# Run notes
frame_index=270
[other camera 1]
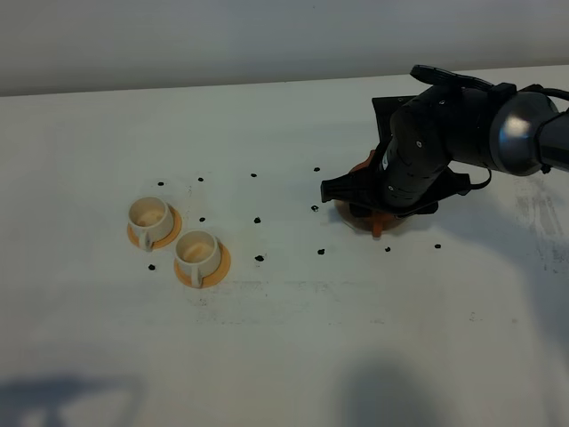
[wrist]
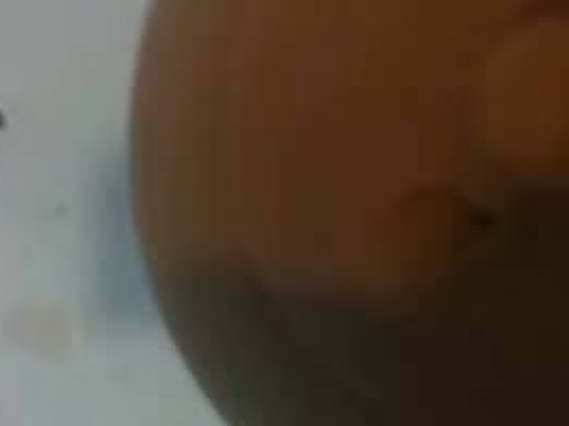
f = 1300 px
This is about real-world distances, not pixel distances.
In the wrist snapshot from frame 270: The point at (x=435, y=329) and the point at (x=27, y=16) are 0.10 m apart.
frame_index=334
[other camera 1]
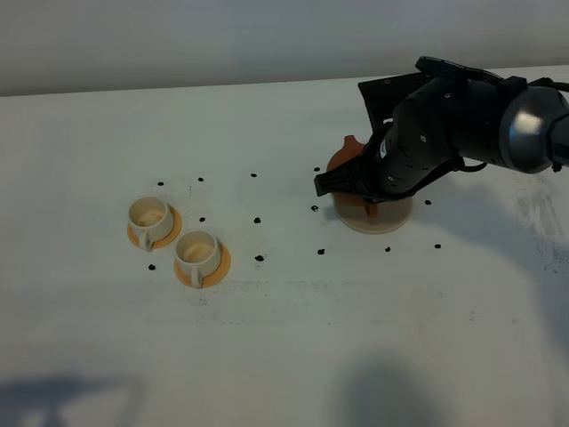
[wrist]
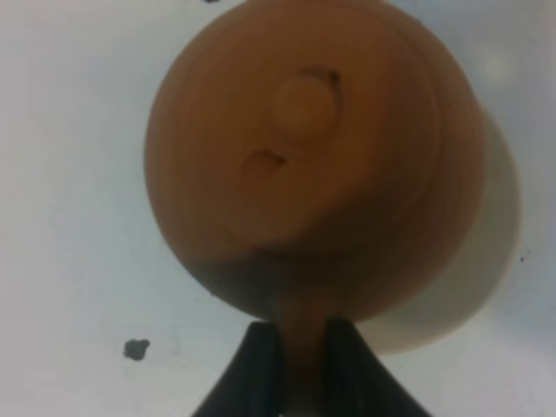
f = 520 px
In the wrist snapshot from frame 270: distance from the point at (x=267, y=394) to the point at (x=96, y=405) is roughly 0.07 m
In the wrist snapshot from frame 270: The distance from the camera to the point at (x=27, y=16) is 0.19 m.
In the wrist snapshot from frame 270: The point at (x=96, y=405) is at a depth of 0.18 m.
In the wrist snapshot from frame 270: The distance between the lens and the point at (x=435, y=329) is 0.11 m.
